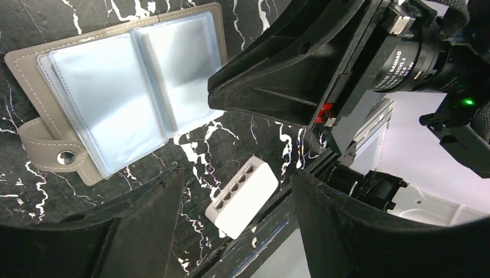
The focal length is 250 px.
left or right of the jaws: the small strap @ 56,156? left
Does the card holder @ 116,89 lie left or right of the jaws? left
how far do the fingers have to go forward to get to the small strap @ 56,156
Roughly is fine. approx. 8mm
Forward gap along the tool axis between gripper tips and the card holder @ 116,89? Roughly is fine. approx. 60mm
